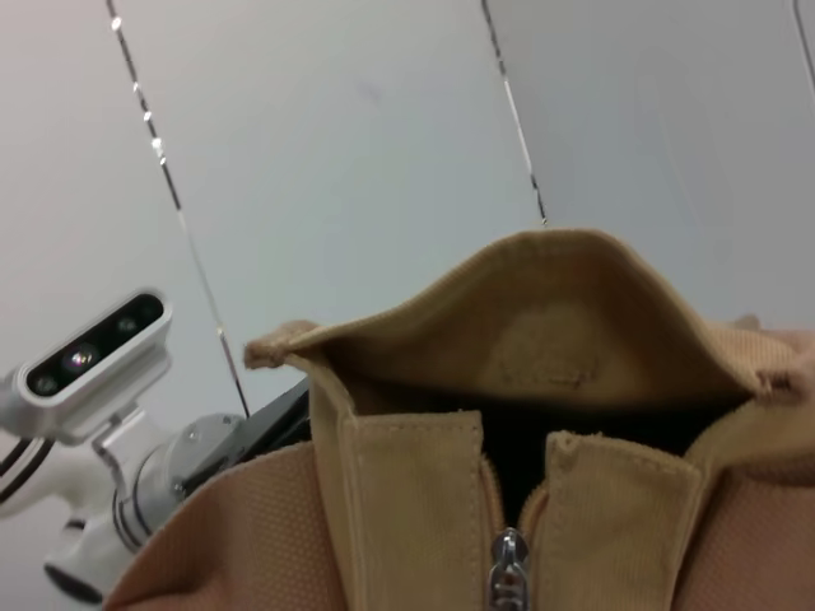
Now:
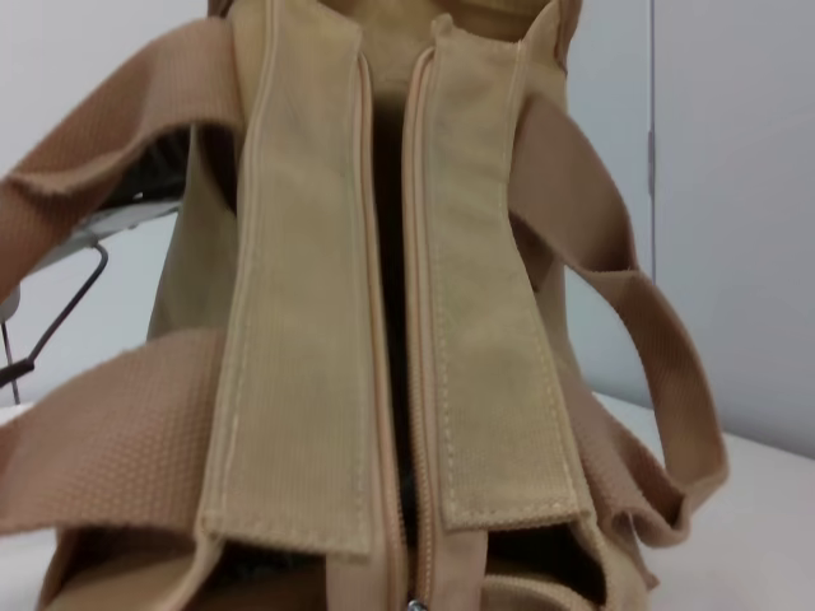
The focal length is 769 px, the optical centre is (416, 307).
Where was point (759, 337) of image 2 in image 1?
out of view
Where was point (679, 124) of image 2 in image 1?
out of view
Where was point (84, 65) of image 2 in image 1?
[297, 211]
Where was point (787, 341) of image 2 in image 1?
out of view
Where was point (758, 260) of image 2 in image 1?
out of view
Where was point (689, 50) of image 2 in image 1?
out of view
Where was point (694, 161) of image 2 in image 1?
out of view
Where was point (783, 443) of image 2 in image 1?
out of view
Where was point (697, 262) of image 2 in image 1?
out of view
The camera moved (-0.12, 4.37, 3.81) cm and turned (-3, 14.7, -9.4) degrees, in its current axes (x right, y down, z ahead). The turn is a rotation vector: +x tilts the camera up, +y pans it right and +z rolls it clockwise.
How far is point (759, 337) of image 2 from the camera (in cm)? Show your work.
Match in image 1: out of view, so can't triangulate
Depth by eye ≈ 51.6 cm
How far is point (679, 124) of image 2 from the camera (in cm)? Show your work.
Match in image 1: out of view, so can't triangulate
Depth by eye ≈ 53.2 cm
